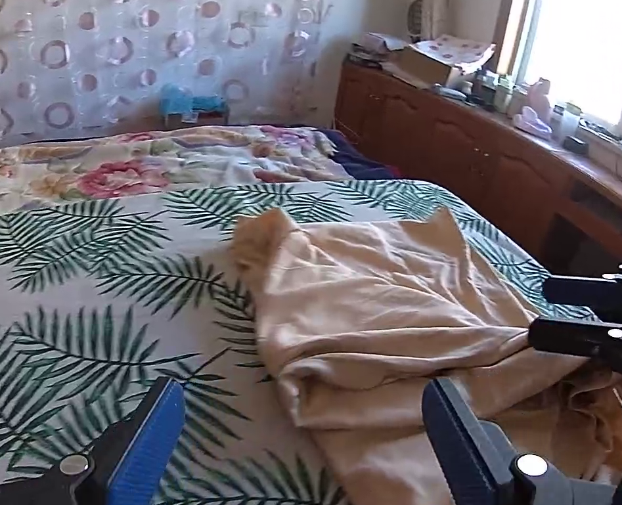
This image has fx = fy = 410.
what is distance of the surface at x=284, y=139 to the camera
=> It's 1.408 m away.
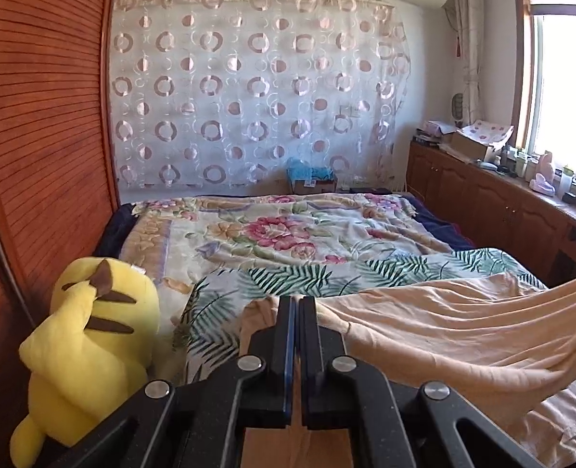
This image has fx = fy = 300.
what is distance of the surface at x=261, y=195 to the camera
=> It's 2.158 m away.
